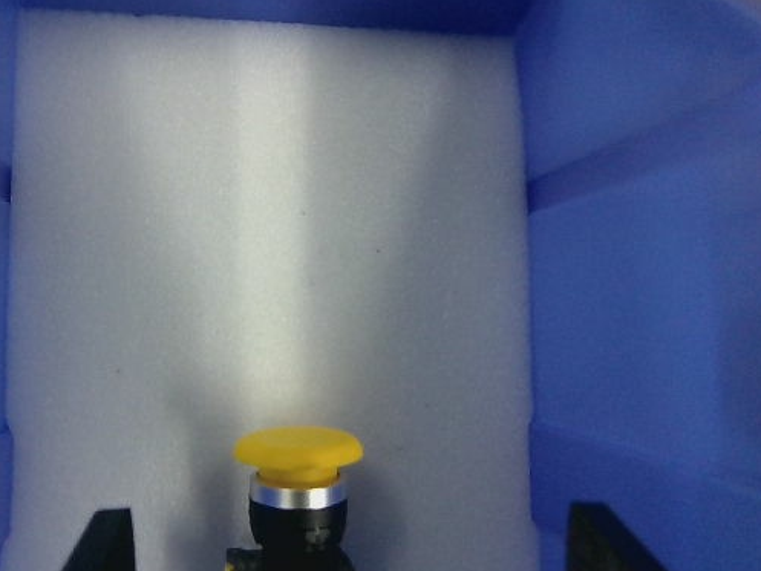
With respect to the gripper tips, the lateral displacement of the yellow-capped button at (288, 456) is 0.014 metres to the left.
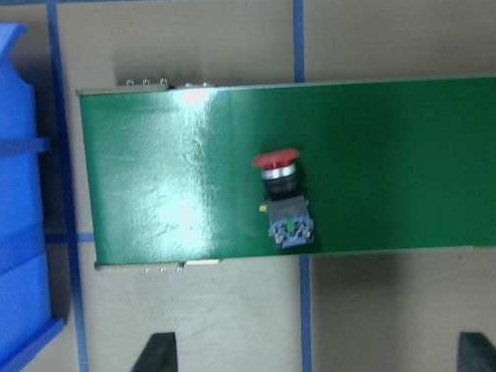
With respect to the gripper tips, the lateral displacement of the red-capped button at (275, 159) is 0.021 metres to the left.
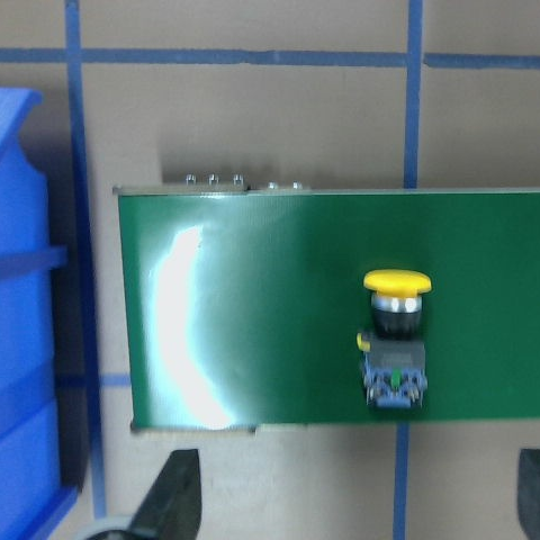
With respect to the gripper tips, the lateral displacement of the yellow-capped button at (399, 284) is 0.036 metres to the right.
